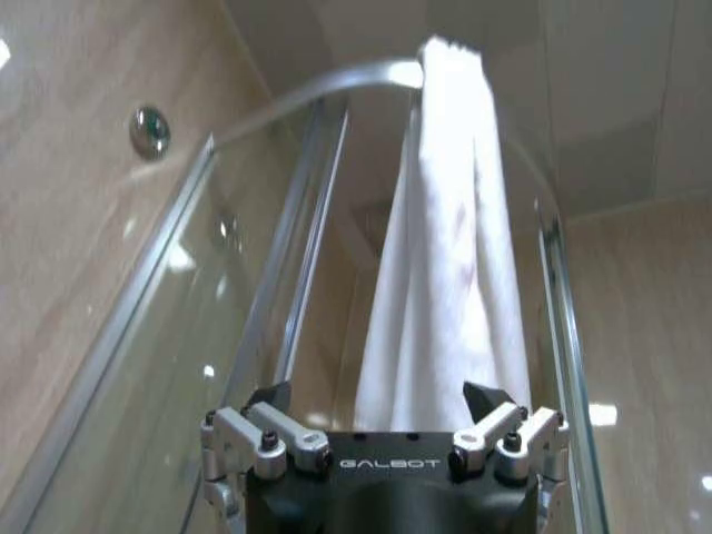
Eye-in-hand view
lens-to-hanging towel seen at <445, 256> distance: 40 centimetres
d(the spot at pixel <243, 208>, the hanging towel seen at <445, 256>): 82 centimetres
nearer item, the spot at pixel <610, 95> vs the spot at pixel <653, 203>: the spot at pixel <610, 95>
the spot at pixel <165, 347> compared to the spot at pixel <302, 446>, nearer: the spot at pixel <302, 446>
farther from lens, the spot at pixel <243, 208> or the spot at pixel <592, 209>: the spot at pixel <592, 209>
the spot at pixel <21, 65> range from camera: 68 centimetres
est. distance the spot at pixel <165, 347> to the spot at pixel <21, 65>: 48 centimetres
